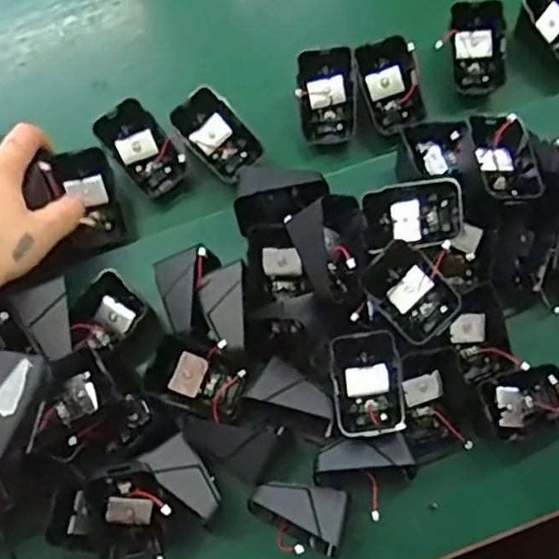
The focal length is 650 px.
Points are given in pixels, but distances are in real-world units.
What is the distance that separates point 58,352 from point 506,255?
1.047 feet

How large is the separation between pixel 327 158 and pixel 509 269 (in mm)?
171

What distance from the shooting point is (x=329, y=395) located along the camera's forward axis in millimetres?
426

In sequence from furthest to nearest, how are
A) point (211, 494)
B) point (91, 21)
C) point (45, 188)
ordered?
point (91, 21) → point (45, 188) → point (211, 494)

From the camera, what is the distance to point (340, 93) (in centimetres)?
52.8

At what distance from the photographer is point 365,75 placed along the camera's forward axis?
53.5 centimetres

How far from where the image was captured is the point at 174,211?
530 millimetres

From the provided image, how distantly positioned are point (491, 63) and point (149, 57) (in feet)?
0.915

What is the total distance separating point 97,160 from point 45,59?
0.139m

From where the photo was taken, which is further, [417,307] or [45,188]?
[45,188]

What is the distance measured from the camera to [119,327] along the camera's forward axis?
0.470m

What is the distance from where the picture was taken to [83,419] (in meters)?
0.422

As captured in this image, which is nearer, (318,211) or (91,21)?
(318,211)

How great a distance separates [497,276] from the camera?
47.1cm

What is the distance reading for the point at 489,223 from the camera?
468 mm

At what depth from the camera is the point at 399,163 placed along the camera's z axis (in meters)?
0.513

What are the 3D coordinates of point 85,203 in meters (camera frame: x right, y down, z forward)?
(-0.146, -0.055, 0.512)

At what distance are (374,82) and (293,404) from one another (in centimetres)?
27.2

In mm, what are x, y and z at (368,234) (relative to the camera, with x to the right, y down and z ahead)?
(64, -31, 466)

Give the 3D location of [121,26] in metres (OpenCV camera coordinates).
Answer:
(-0.131, -0.208, 0.588)

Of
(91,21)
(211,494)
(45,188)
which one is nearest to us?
(211,494)

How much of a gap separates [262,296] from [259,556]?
186 mm

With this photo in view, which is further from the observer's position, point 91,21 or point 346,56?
point 91,21
